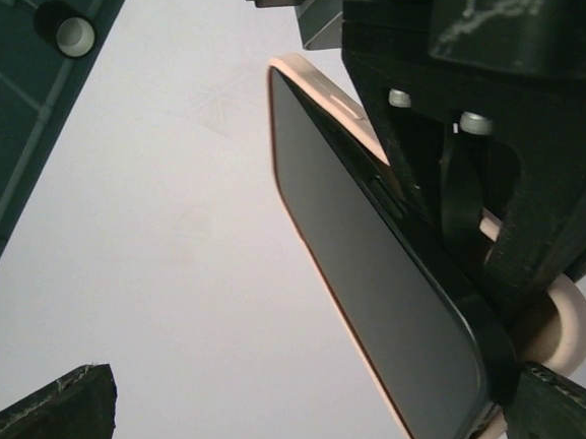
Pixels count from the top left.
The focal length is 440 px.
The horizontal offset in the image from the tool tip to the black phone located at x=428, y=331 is three centimetres to the right.
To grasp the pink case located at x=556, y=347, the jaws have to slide right.
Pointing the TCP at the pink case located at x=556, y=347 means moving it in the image up.
